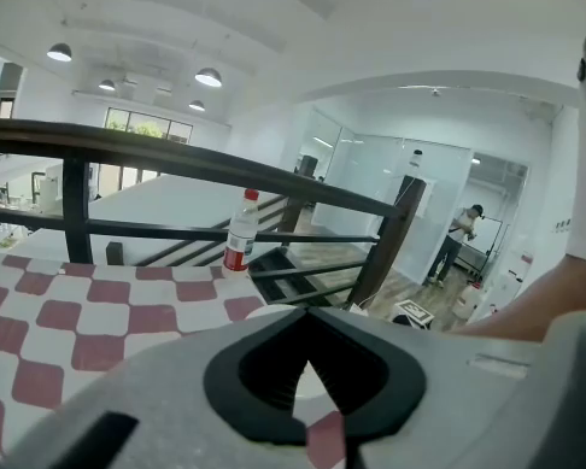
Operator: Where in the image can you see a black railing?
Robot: (x=151, y=156)
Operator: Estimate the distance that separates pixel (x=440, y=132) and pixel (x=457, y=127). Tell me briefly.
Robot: Somewhere around 1.1 ft.
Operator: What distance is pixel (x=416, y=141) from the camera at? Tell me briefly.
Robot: Approximately 9.4 ft.
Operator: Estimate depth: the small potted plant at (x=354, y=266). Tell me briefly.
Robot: No small potted plant in view, so I can't say.
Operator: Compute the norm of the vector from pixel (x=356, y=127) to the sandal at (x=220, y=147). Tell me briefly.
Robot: This photo doesn't show any sandal.
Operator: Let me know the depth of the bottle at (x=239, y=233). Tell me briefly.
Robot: 1.4 ft.
